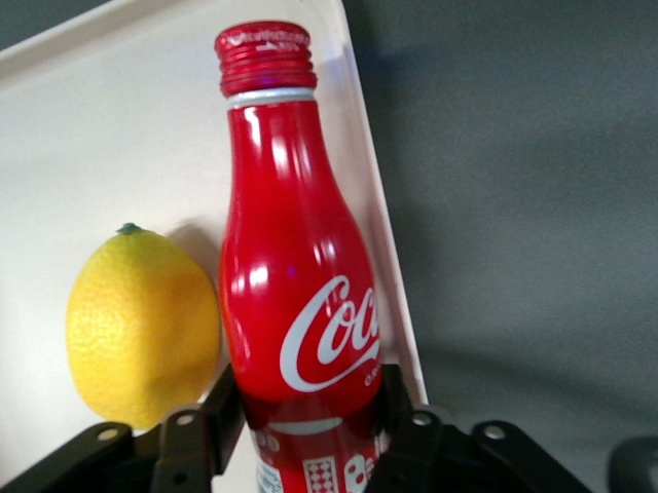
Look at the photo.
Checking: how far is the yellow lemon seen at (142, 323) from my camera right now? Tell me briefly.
13.4 centimetres, roughly.
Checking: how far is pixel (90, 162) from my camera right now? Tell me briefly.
18.2 centimetres, roughly.
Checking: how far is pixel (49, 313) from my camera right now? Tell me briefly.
20.5 centimetres, roughly.
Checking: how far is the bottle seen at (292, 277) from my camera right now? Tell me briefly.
11.3 centimetres, roughly.
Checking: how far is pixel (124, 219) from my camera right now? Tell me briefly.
18.2 centimetres, roughly.
